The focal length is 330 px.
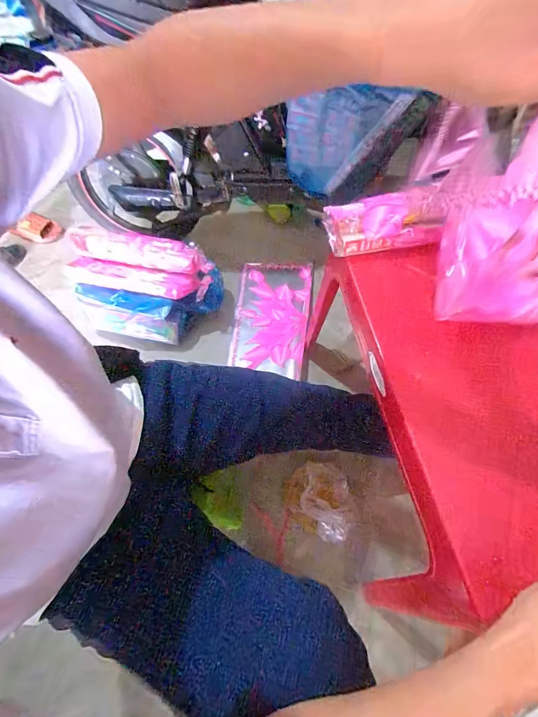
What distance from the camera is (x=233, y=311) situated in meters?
1.175

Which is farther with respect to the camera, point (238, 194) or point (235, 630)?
point (238, 194)

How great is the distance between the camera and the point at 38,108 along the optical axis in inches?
9.48

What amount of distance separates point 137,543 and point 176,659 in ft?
0.535

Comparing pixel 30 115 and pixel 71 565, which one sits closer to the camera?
pixel 30 115

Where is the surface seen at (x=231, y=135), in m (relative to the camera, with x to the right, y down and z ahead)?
(-0.106, -0.638, 0.944)

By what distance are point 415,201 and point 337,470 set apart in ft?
1.983

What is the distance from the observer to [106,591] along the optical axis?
410 mm

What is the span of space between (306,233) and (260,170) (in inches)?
16.49

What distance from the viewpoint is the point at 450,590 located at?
2.234 feet

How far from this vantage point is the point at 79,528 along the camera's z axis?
0.301 m

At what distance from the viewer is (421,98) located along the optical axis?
76.5cm

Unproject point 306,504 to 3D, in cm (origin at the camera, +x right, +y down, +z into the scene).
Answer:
(8.8, 34.7, 78.3)

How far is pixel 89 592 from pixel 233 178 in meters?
1.050

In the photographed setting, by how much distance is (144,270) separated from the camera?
99.5 cm

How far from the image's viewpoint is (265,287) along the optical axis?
1193 millimetres

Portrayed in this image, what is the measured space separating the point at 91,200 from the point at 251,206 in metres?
0.601

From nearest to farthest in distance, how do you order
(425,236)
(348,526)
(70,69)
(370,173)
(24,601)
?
1. (24,601)
2. (70,69)
3. (425,236)
4. (348,526)
5. (370,173)

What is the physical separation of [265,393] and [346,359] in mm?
416

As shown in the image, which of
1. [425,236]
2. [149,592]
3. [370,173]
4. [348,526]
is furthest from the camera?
[370,173]

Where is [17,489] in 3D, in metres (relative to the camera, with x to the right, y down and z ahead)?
(-0.198, 0.103, 0.261)

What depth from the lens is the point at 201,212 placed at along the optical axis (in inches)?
43.05

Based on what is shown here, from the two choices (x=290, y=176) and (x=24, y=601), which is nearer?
(x=24, y=601)
